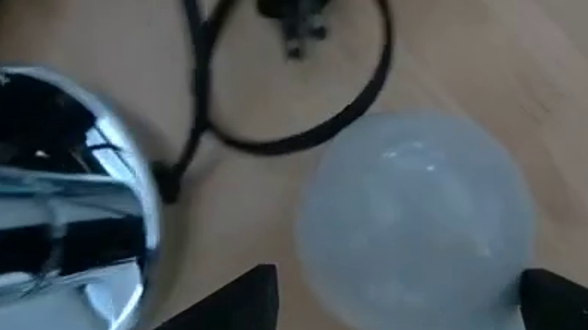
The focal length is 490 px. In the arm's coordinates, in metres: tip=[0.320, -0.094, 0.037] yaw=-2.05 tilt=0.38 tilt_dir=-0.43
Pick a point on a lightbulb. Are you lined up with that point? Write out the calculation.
Lightbulb: pixel (420, 260)
Spot straight below the gripper: (401, 279)
Offset right in the image ≈ 0.004 m
Offset up in the image ≈ 0.005 m
Image right, in the arm's axes = (cos(yaw), sin(yaw)) = (cos(-2.05), sin(-2.05)) = (-0.461, -0.887)
Image up, in the arm's axes = (-sin(yaw), cos(yaw)) = (0.887, -0.461)
Move = offset right × image right + offset up × image up = 0.004 × (-0.461, -0.887) + 0.005 × (0.887, -0.461) = (0.003, -0.006) m
Target = tip + move = (0.320, -0.094) + (0.003, -0.006) = (0.323, -0.100) m
Distance to move = √(0.003² + (-0.006)²) = 0.007 m
Lined up (within 0.02 m)? 0.007 < 0.02, so yes
